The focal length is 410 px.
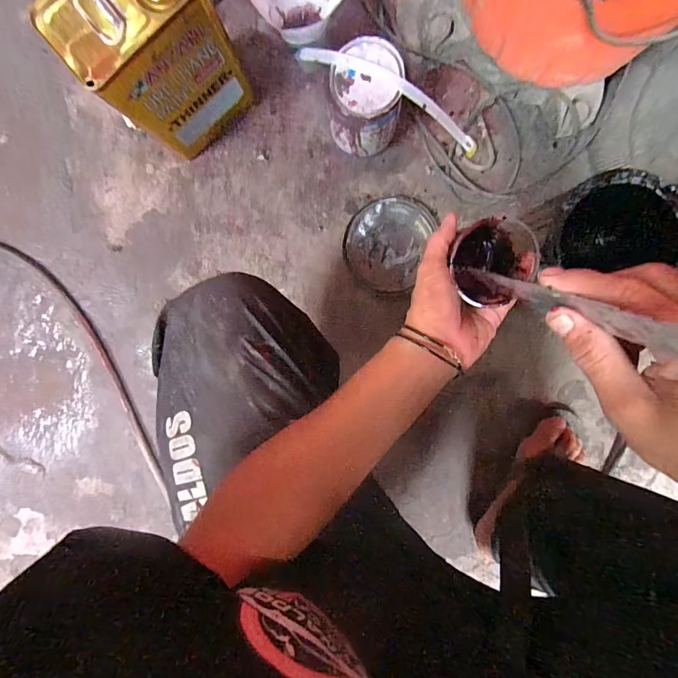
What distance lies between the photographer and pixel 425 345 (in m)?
0.354

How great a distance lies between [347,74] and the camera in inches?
19.91

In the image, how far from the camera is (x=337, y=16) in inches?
23.57

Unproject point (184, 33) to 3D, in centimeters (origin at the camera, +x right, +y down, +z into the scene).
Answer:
(-16.2, -32.0, 42.8)

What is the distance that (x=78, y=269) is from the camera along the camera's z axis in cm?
66.5

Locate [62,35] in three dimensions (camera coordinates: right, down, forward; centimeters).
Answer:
(-27.5, -30.2, 40.5)

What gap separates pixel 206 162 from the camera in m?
0.646

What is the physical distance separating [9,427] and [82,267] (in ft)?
1.022

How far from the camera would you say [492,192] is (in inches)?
25.03

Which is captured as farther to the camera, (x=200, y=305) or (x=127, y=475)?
(x=127, y=475)

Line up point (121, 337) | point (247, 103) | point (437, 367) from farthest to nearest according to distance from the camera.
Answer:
1. point (121, 337)
2. point (247, 103)
3. point (437, 367)

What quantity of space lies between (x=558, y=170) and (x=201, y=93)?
1.733 feet

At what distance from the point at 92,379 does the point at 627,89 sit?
94.4 centimetres

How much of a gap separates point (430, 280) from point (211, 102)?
1.359 ft

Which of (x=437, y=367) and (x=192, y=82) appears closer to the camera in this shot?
(x=437, y=367)

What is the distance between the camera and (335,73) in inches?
19.88

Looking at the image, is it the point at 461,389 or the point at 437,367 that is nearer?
the point at 437,367

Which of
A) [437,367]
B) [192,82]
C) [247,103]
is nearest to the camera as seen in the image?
[437,367]

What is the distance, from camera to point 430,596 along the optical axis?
1.283ft

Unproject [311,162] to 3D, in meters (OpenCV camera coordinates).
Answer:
(-0.044, -0.278, 0.642)

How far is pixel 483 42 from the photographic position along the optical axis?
1.788ft

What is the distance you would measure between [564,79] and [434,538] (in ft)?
2.327

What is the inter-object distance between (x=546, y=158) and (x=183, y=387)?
619 millimetres
